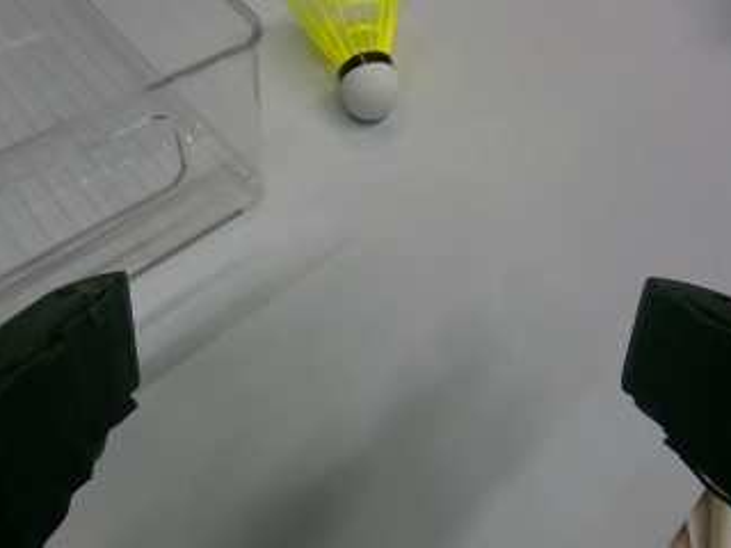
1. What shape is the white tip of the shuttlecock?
The white tip is rounded, like a dome.
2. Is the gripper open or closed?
Open
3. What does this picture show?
A white surface with a clear plastic container and a yellow shuttlecock on it, seen between two dark gripper fingers.
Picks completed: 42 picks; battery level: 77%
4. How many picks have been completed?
42 picks have been completed.
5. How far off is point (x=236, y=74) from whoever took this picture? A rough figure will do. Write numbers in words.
One hundred forty-five millimetres.
